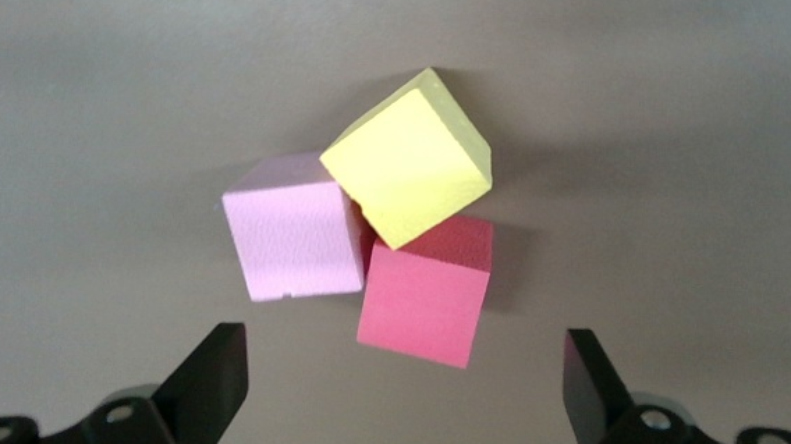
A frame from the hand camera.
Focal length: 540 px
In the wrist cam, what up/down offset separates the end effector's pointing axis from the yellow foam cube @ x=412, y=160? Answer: Up 5 centimetres
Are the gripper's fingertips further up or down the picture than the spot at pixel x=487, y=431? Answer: Up
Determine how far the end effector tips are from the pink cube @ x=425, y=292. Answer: 11 centimetres
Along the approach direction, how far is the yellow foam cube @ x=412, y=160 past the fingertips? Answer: 9 centimetres
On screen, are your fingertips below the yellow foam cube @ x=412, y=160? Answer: Yes
